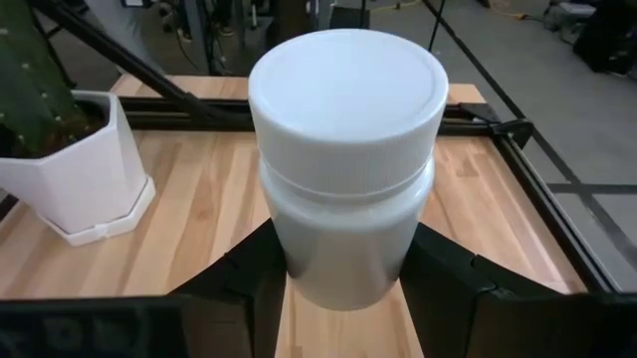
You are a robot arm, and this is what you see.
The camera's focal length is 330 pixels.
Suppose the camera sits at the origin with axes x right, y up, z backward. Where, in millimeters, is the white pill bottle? (5, 14, -54)
